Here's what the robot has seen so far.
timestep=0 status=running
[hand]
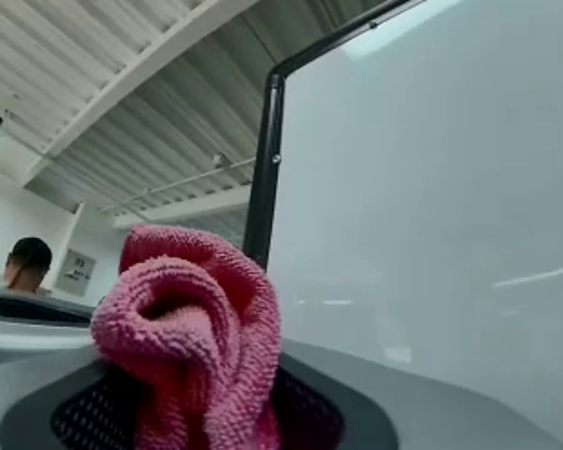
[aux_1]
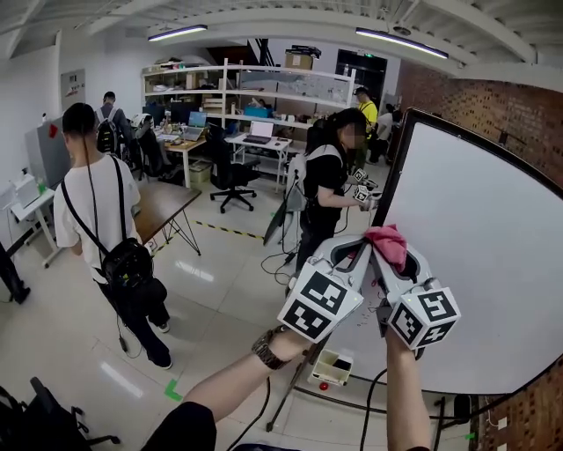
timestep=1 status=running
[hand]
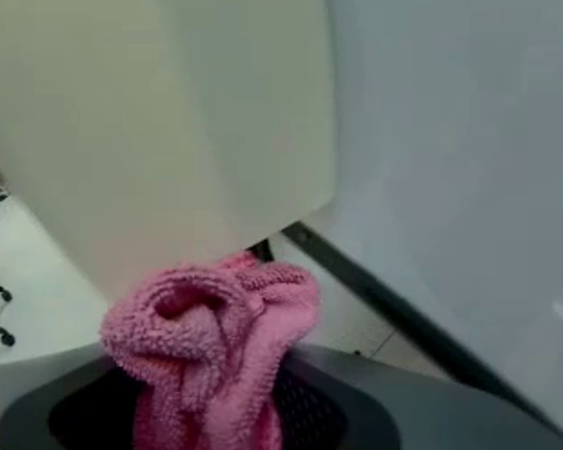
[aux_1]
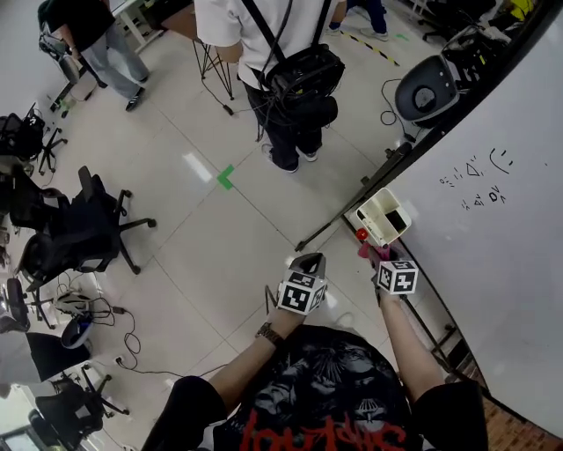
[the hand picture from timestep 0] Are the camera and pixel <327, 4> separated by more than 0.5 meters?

yes

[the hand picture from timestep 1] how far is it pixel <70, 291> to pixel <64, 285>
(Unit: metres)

0.07

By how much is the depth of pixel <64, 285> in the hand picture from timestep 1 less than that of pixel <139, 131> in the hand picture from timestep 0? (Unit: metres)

0.73

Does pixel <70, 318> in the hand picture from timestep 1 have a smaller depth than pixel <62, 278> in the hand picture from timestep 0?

yes

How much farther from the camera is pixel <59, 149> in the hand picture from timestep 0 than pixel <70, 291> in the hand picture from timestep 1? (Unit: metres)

0.74

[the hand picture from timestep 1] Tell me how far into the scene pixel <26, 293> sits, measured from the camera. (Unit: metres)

1.10

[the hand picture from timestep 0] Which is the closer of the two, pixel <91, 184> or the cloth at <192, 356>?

cloth at <192, 356>

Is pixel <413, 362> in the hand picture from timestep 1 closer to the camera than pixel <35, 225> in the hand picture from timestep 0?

yes

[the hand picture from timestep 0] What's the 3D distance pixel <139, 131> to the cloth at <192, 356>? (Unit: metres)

2.25

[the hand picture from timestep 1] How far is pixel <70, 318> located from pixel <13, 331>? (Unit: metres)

0.36

